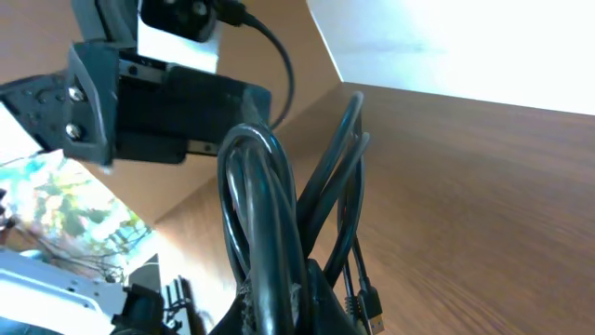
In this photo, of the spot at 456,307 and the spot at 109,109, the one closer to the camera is the spot at 109,109.
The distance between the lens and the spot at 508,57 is 22 inches.
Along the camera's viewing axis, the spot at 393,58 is 32 inches out.
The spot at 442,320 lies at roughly 15 inches from the camera.
